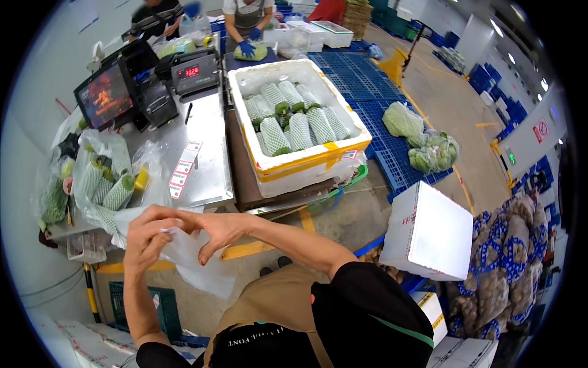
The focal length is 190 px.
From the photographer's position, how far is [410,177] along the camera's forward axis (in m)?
1.480

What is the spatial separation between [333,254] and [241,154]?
2.405 feet

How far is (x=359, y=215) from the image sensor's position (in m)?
1.443

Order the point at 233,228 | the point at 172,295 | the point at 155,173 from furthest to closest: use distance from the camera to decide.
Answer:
the point at 172,295 → the point at 155,173 → the point at 233,228

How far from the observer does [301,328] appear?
0.189 m

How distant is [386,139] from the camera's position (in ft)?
5.365

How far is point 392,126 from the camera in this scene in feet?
5.242

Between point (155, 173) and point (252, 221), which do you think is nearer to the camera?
point (252, 221)

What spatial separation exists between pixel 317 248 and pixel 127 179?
0.690 metres

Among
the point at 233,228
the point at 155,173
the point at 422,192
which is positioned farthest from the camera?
the point at 422,192

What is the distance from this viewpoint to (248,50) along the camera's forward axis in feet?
3.945

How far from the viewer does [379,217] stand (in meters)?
1.468

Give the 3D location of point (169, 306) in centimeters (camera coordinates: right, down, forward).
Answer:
(-87.3, 90.4, 99.3)

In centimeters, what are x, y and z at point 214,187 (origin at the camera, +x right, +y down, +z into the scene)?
(-24.8, 0.4, 62.4)

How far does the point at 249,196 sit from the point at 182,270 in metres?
0.437

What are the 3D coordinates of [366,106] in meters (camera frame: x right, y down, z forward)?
(0.872, -0.857, 1.781)

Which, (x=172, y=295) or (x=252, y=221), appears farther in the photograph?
(x=172, y=295)

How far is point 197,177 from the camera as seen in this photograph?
25.69 inches

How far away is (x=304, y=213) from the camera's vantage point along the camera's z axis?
4.713 feet

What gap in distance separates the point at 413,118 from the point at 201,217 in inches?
81.41

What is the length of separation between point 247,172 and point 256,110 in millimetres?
301

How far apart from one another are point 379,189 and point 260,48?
5.280 feet
